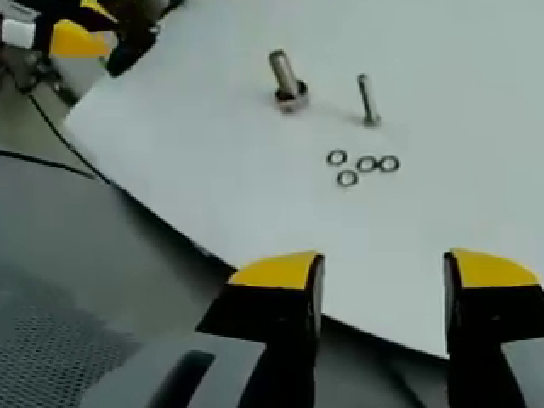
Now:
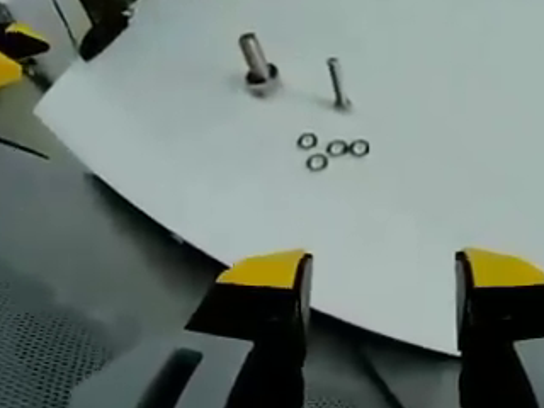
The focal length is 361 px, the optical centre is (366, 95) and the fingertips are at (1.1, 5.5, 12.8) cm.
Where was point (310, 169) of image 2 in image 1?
[340, 185]
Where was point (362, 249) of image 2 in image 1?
[390, 263]
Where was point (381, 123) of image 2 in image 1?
[410, 137]
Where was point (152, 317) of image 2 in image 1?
[175, 326]
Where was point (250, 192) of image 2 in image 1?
[279, 208]
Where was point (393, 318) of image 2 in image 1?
[413, 332]
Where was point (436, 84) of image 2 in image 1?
[464, 98]
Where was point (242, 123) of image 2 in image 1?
[270, 140]
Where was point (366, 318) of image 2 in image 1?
[389, 332]
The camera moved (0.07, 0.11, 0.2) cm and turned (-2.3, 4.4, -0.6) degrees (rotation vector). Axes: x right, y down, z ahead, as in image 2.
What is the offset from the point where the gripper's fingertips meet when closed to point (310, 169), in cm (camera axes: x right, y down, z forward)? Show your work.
Match in image 1: (340, 185)
Lens distortion: small
Without the rotation = (340, 185) rotated by (2.3, -4.4, 0.6) degrees = (311, 170)
Disparity in x = 311 - 310 = 1 px, too small to triangulate
Estimated depth ≈ 30.5 cm
Right of the camera ≈ -4.8 cm
Down from the camera ≈ 6.4 cm
From the fingertips = (right, down, depth) - fingertips = (-4.8, 6.4, 30.5) - (1.1, 5.5, 12.8) = (-5.9, 0.9, 17.7) cm
Would the fingertips close on that exact spot? no
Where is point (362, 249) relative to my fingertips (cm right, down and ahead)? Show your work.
Match in image 1: (390, 263)
Lens distortion: too large to triangulate
Estimated depth ≈ 25.1 cm
Right of the camera ≈ -0.3 cm
Down from the camera ≈ 11.5 cm
From the fingertips = (right, down, depth) - fingertips = (-0.3, 11.5, 25.1) - (1.1, 5.5, 12.8) = (-1.4, 6.0, 12.3) cm
Would the fingertips close on that exact spot? no
